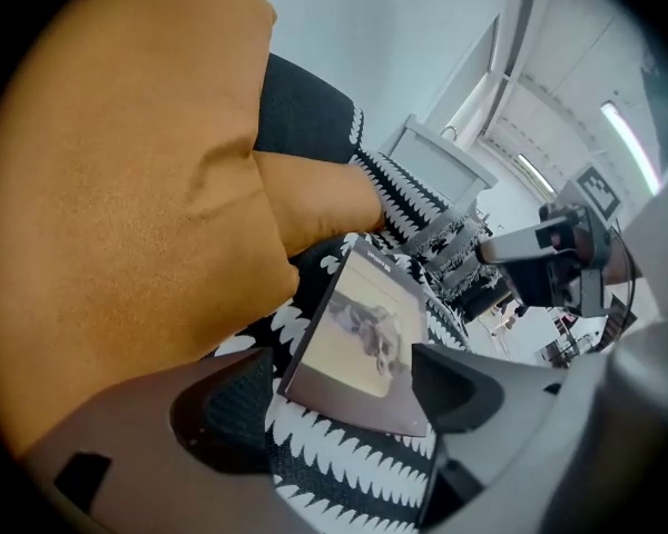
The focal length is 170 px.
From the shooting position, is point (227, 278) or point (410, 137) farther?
point (410, 137)

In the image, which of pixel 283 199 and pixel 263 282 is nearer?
pixel 263 282

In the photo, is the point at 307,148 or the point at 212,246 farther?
the point at 307,148

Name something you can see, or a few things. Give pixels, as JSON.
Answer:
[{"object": "sofa", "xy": [339, 478]}, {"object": "book", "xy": [367, 329]}]

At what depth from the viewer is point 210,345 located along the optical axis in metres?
0.124

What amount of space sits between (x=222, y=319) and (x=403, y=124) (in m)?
1.017

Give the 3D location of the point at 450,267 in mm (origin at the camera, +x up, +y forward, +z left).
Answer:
(-1, 372, -293)

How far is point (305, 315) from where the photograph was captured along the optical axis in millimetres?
213

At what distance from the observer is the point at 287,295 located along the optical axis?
7.43 inches

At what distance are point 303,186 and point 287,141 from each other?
112 millimetres

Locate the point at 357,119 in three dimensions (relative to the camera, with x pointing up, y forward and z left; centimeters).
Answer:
(41.2, 37.7, -6.3)

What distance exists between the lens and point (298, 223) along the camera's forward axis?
0.234 m

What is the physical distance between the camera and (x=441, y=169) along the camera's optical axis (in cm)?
63.7

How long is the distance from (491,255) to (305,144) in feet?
1.176

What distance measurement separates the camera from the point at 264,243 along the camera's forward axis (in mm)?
148

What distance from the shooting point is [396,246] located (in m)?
0.443

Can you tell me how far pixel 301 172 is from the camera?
23.7cm

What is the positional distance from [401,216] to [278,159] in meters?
0.320
